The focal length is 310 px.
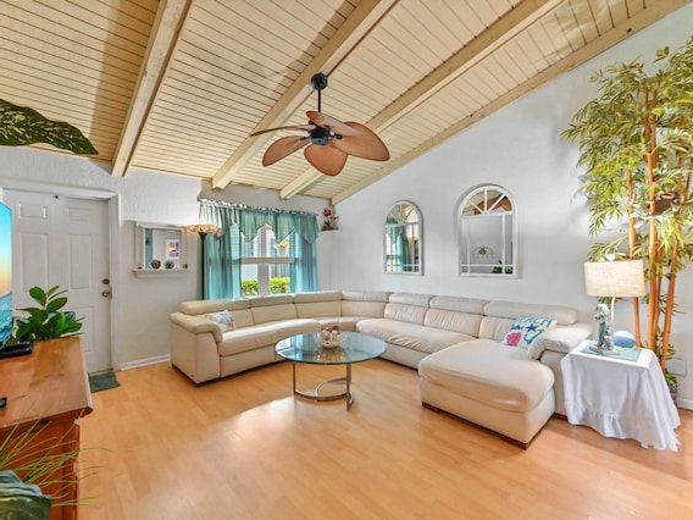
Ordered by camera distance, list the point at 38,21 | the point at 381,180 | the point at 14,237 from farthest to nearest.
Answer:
the point at 381,180 → the point at 14,237 → the point at 38,21

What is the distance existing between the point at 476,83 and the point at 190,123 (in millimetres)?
2964

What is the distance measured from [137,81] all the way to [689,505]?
4488 mm

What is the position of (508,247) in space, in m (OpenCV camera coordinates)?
(1.86, -0.15, 3.65)

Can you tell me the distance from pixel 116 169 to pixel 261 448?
10.7 ft

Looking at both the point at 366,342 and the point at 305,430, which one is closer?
the point at 305,430

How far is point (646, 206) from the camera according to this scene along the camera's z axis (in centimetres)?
247

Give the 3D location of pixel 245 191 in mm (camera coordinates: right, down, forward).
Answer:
(-1516, -1037, 4712)

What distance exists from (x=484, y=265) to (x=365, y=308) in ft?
5.86

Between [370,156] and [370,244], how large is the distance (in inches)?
110

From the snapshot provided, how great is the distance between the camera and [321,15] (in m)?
2.29

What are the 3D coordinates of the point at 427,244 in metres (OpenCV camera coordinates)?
(1.12, -0.21, 4.37)

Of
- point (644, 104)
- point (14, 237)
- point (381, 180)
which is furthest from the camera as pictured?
point (381, 180)

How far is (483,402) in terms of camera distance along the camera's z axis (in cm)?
229

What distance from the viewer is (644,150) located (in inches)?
93.0

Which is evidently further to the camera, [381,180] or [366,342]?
[381,180]

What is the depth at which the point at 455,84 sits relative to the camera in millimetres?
3283

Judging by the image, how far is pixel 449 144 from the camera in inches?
161

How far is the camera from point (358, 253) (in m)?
5.37

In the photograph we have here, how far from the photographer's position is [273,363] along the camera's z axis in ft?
12.5

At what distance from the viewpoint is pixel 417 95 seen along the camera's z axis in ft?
10.3

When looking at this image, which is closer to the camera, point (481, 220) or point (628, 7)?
point (628, 7)

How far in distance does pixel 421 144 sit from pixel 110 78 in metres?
3.41
